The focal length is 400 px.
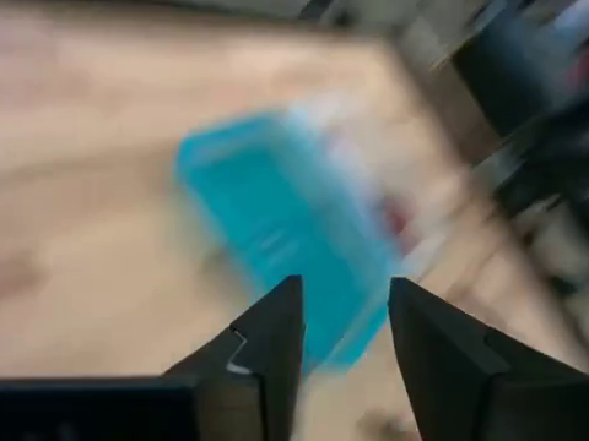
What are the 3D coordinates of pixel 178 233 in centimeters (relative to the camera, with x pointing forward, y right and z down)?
(27.3, -7.8, 0.9)

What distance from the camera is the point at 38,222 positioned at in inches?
9.05

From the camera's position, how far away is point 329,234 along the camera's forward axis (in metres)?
0.347

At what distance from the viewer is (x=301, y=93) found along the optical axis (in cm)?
40.8

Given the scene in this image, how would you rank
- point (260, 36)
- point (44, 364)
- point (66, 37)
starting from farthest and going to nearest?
point (260, 36) > point (66, 37) > point (44, 364)

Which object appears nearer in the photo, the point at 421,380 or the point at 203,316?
the point at 421,380

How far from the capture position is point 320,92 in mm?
428

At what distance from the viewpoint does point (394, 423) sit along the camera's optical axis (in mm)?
300

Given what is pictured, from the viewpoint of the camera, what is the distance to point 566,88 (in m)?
0.606

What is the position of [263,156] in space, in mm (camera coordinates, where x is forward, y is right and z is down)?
(344, -26, -55)

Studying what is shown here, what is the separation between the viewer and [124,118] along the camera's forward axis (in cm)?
28.6

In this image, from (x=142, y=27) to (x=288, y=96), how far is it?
0.460 ft

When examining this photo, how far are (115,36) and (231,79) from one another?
3.75 inches

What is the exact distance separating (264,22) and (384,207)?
0.233 m

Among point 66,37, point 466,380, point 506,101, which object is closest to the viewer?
point 466,380

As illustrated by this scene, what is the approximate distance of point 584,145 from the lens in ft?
2.001

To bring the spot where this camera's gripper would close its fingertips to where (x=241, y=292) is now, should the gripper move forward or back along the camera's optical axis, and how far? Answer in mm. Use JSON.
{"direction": "forward", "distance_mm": 170}

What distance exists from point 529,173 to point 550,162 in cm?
3.5

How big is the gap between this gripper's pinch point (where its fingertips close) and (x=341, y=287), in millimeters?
225

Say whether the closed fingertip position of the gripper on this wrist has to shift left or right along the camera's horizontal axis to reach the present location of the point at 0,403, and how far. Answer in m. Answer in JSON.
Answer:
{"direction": "left", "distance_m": 0.041}

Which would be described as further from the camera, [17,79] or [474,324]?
[17,79]

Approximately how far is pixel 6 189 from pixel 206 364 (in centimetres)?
22.6

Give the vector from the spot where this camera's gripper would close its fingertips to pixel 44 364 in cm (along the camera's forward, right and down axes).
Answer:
(9.6, -14.1, 5.3)

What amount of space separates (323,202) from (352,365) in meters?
0.142

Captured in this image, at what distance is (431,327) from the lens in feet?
0.248

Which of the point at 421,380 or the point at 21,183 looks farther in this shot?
the point at 21,183

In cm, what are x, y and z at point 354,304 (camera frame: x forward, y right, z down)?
(32.8, 5.0, 7.0)
